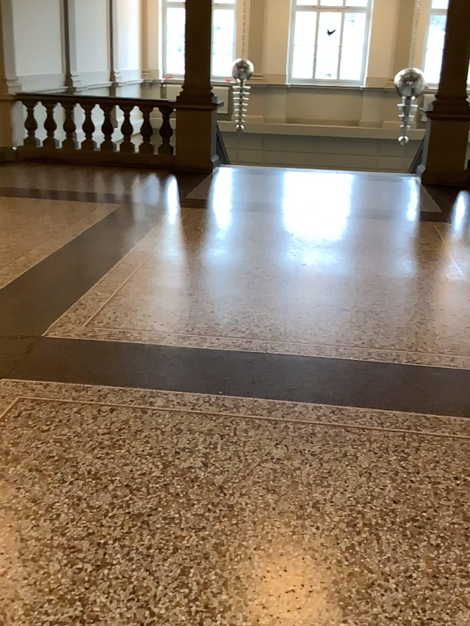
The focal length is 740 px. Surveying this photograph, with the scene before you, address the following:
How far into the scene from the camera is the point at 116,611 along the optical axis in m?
2.10

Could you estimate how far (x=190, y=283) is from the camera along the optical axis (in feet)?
16.3

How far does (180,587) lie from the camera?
2205mm

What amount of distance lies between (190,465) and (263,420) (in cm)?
49

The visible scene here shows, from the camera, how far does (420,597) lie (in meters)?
2.20

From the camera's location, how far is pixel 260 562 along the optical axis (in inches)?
91.4

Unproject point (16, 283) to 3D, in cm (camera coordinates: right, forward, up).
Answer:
(-143, 484, 19)

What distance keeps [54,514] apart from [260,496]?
72 cm

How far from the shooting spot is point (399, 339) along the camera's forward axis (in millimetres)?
4148

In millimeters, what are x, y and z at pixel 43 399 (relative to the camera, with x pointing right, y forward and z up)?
(-856, 3330, -386)

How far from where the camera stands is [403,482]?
2787mm

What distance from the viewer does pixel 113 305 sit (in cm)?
454

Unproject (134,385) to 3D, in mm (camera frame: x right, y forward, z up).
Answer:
(-479, 3544, -344)

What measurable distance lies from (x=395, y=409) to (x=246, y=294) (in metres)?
1.66

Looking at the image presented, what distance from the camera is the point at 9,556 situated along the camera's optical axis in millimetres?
2310
